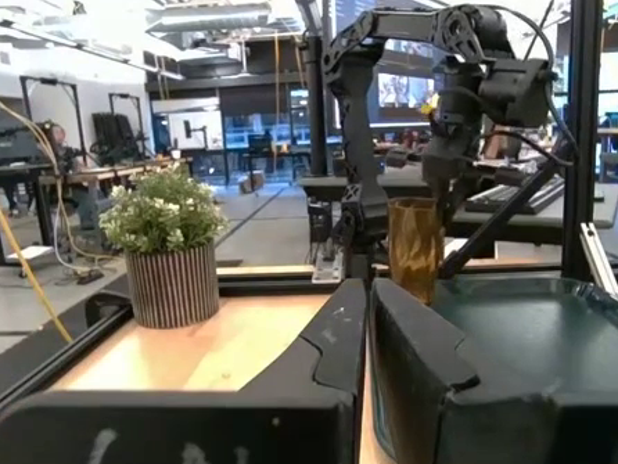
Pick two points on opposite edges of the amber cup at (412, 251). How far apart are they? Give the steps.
Real size: about 8.0 cm
Endpoints: (388, 251), (442, 251)
Size in pixels = 442 - 388 = 54 px
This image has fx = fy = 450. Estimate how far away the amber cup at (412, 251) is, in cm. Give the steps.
Depth = focal length * real size / size in pixels = 450 * 8.0 / 54 = 66.7 cm
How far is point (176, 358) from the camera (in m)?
0.564
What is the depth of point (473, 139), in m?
0.560
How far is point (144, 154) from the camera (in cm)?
522.2
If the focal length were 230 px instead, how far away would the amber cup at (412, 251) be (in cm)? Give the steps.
Depth = focal length * real size / size in pixels = 230 * 8.0 / 54 = 34.1 cm
